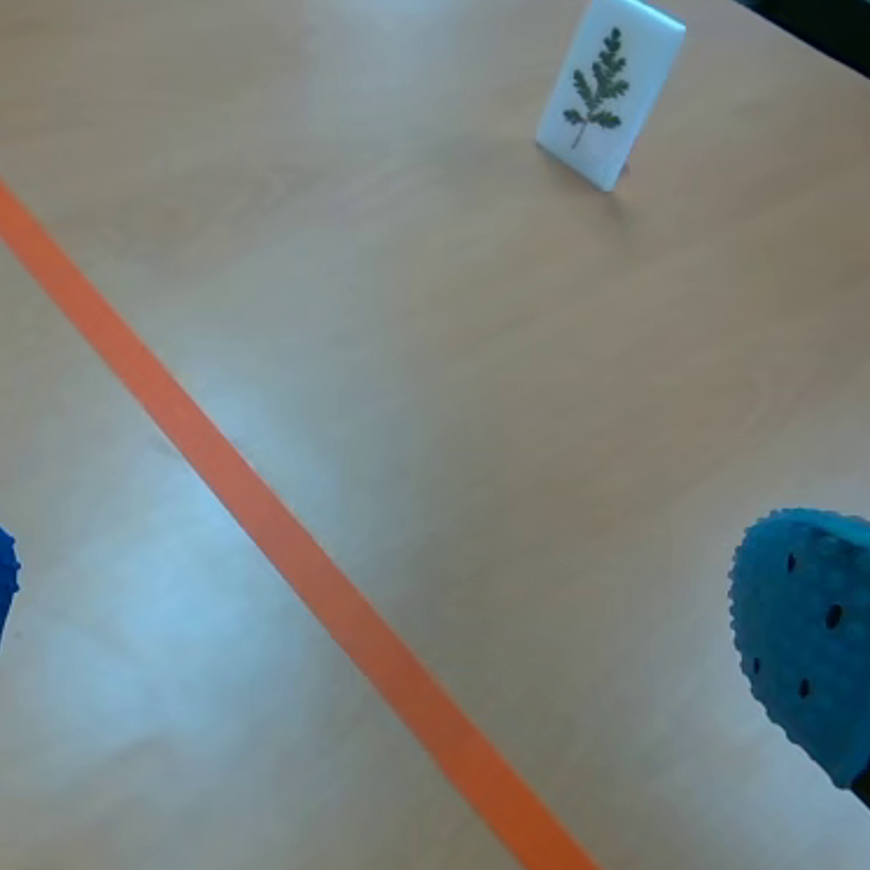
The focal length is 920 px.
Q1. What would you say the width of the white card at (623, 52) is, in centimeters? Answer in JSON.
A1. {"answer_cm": 5.3}

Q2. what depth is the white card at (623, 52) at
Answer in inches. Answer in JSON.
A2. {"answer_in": 17.9}

